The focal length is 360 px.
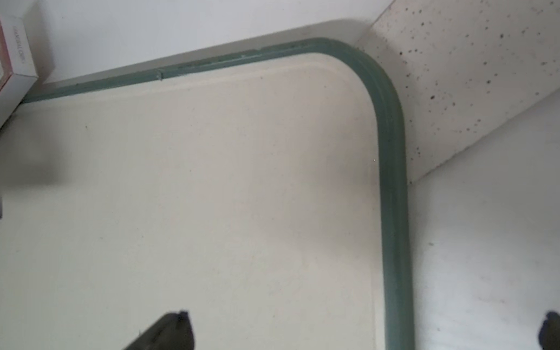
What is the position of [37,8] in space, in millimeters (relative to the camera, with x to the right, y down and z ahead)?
(-171, -114, 290)

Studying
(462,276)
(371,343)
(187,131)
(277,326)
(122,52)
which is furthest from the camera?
(122,52)

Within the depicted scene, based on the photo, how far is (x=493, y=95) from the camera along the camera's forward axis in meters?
0.113

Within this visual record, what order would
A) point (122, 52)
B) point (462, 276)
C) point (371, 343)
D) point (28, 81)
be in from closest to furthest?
point (462, 276)
point (371, 343)
point (122, 52)
point (28, 81)

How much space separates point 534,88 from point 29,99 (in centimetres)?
31.7

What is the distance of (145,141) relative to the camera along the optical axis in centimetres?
21.8

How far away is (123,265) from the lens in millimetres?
231

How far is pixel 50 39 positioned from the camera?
278mm

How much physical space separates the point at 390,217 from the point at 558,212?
5.6 cm

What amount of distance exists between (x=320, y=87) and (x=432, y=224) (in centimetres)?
6.9

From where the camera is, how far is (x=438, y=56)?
0.123 m

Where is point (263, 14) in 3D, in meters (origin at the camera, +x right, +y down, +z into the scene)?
(-0.007, -0.070, 0.169)

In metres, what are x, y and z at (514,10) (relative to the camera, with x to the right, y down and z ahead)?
(0.080, -0.052, 0.107)

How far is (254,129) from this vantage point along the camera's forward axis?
0.173 m

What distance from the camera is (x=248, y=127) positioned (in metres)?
0.175

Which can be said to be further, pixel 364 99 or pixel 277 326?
pixel 277 326

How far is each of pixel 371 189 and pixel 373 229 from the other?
0.048 ft

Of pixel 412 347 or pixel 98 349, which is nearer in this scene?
pixel 412 347

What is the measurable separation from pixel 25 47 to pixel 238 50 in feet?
0.637

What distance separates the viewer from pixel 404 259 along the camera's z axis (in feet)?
0.443

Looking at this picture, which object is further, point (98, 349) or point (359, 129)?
point (98, 349)

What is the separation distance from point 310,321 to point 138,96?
0.482 ft

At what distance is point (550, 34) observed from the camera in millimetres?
101
